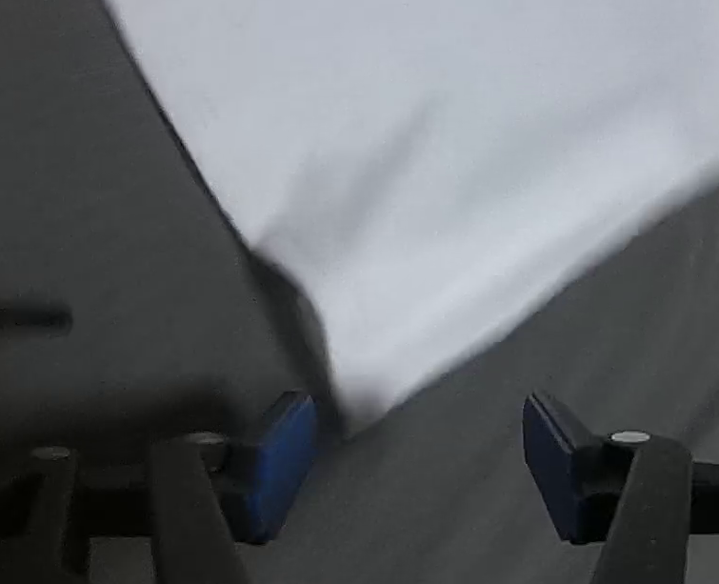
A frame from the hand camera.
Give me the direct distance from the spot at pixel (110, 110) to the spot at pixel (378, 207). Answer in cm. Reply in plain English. distance from the spot at pixel (110, 110) to the spot at pixel (378, 207) is roughly 9.5 cm
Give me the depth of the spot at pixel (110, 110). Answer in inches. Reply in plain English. From the lens, the spot at pixel (110, 110) is about 7.9 in away.
